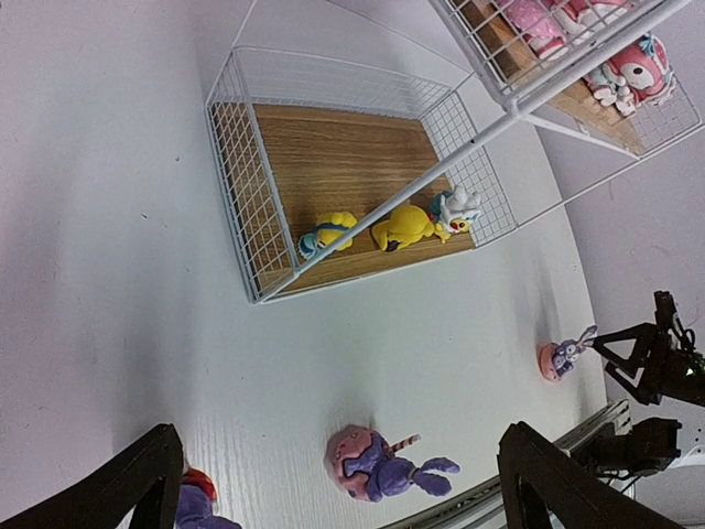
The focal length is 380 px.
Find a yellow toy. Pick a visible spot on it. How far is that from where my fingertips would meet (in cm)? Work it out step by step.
Where the fingertips would meet: at (341, 451), depth ≈ 9.3 cm
Yellow toy: at (410, 225), depth ≈ 32.9 cm
Forward = object depth - fingertip depth = 32.9 - 9.3 = 23.6 cm
Right of the fingertips ≈ 6.1 cm
Down from the fingertips ≈ -8.2 cm
Total distance = sqrt(forward^2 + right^2 + down^2) = sqrt(23.6^2 + 6.1^2 + (-8.2)^2) = 25.7 cm
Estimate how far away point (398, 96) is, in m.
0.50
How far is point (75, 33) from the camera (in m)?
0.27
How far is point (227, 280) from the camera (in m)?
0.28
